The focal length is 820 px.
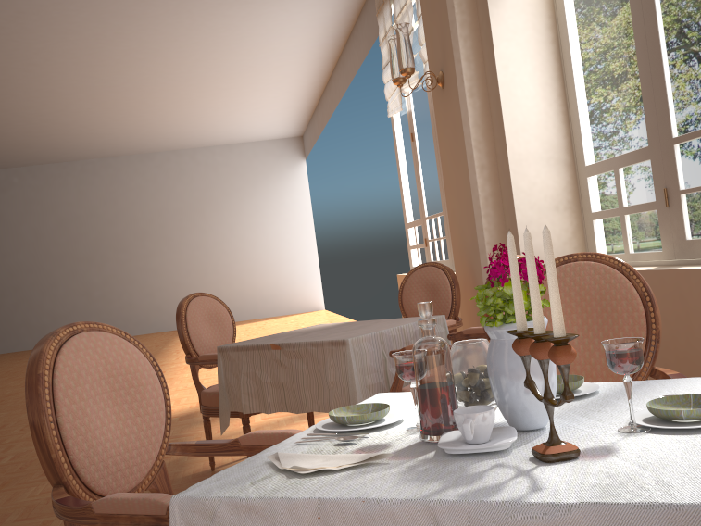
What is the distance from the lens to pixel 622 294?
2132mm

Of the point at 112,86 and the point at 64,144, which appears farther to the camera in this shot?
the point at 64,144

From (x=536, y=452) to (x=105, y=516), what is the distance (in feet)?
2.58

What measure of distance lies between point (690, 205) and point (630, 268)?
131cm

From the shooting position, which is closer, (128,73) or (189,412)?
(189,412)

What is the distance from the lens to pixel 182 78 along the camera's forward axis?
12.0 m

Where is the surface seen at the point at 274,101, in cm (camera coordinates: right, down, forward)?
(-135, -287, 1453)

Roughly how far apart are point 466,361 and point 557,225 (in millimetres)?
2995

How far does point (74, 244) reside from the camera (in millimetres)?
17995

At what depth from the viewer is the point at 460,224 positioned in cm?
470

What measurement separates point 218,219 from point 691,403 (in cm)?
1753

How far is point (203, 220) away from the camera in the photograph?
1838 centimetres

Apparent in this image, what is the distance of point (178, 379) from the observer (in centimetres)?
865

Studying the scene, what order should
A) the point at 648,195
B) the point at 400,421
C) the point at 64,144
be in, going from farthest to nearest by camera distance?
the point at 64,144
the point at 648,195
the point at 400,421

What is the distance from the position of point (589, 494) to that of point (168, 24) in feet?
30.7

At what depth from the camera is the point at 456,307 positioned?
14.7 ft

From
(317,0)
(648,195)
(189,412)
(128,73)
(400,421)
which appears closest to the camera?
(400,421)

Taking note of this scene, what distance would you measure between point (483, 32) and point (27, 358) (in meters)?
12.9

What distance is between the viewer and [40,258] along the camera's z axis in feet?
58.7

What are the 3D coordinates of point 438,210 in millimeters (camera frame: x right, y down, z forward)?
(766, -456, 7172)

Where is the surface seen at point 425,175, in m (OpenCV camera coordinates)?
(0.68, -0.79, 7.47)

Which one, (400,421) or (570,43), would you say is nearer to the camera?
(400,421)

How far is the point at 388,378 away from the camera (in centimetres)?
351
